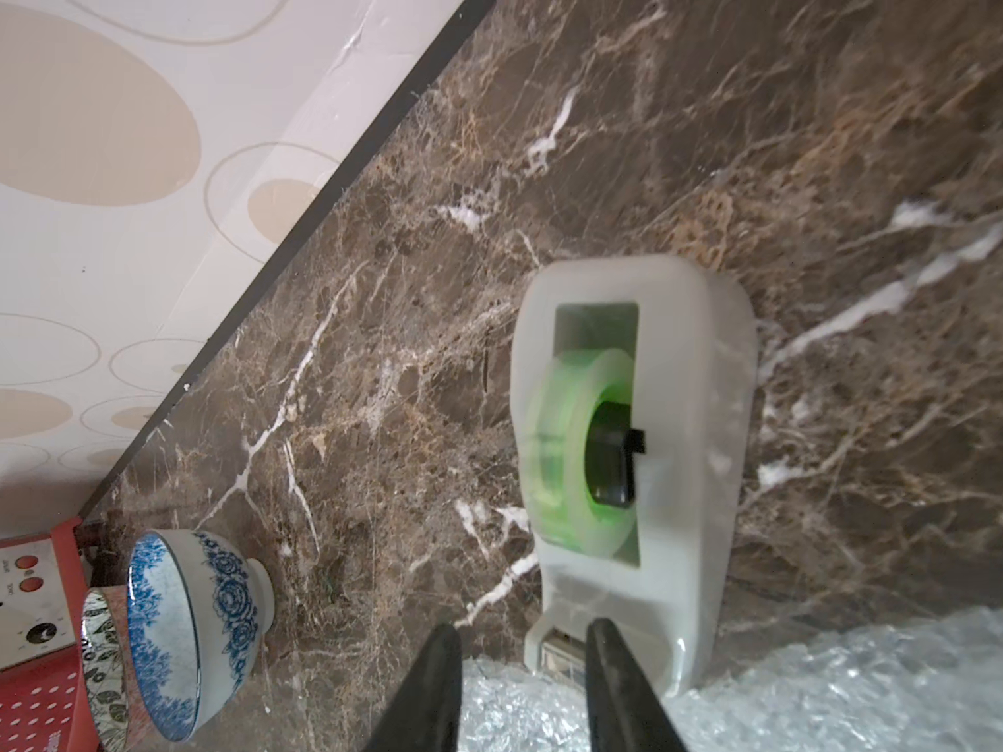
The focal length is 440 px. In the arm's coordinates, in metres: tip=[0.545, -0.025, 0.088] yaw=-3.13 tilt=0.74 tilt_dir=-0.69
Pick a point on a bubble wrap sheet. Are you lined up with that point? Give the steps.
Bubble wrap sheet: at (984, 698)
Going straight down, the gripper lands at: (604, 579)
Offset right in the picture ≈ 0.083 m
Offset up in the picture ≈ -0.015 m
Picture right, in the arm's axes = (cos(yaw), sin(yaw)) = (cos(-3.13), sin(-3.13)) = (-1.000, -0.012)
Picture up, in the arm's axes = (-sin(yaw), cos(yaw)) = (0.012, -1.000)
Move = offset right · picture right + offset up · picture up = 0.083 · (-1.000, -0.012) + (-0.015) · (0.012, -1.000) = (-0.083, 0.014) m
Goal = tip + move = (0.545, -0.025) + (-0.083, 0.014) = (0.462, -0.011) m
Distance to move = √((-0.083)² + 0.014²) = 0.084 m
Lined up (within 0.02 m)? 0.084 ≥ 0.02, so no
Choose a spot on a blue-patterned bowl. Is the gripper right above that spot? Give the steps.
Blue-patterned bowl: at (202, 594)
Going straight down, the gripper lands at: (604, 579)
Offset right in the picture ≈ -0.231 m
Offset up in the picture ≈ -0.056 m
Picture right, in the arm's axes = (cos(yaw), sin(yaw)) = (cos(-3.13), sin(-3.13)) = (-1.000, -0.012)
Picture up, in the arm's axes = (-sin(yaw), cos(yaw)) = (0.012, -1.000)
Move = offset right · picture right + offset up · picture up = -0.231 · (-1.000, -0.012) + (-0.056) · (0.012, -1.000) = (0.230, 0.059) m
Goal = tip + move = (0.545, -0.025) + (0.230, 0.059) = (0.775, 0.034) m
Distance to move = √(0.230² + 0.059²) = 0.237 m
Lined up (within 0.02 m)? 0.237 ≥ 0.02, so no
